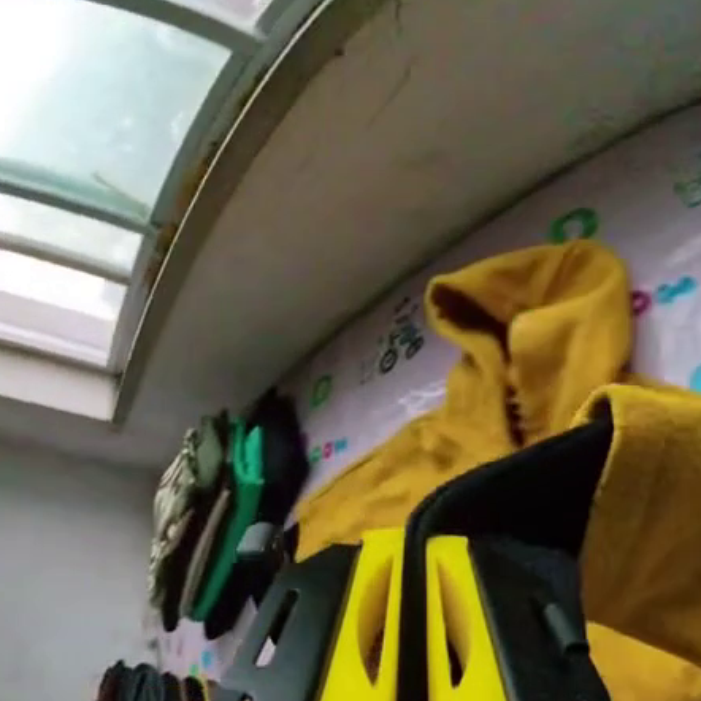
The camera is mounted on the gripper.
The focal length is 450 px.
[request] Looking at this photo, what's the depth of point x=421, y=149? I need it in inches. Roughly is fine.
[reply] Around 23in
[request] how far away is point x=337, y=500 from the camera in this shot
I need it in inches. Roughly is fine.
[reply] Around 26in
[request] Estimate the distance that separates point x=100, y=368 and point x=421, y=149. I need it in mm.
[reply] Around 1106mm
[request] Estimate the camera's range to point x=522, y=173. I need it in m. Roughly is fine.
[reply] Around 0.58m
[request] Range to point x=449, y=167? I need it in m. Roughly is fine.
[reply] Around 0.59m
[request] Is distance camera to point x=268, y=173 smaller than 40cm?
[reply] No
